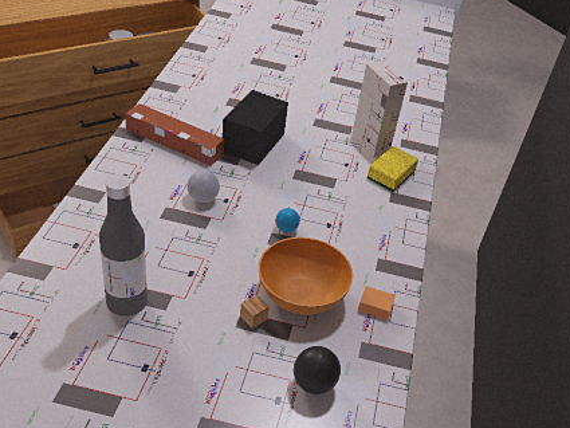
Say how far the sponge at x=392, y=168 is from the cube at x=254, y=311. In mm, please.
about 459 mm
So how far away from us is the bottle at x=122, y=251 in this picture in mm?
about 942 mm
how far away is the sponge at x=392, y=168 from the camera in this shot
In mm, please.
about 1323 mm
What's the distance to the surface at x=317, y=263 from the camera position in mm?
about 1125 mm
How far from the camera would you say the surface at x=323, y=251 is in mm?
about 1118 mm
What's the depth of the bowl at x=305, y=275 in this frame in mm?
about 1121 mm
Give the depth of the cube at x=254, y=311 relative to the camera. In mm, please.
about 1021 mm
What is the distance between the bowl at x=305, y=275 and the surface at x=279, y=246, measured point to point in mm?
about 66 mm
